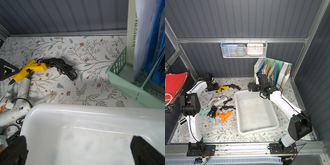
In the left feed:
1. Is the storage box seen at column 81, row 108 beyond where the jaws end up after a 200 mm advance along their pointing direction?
Nope
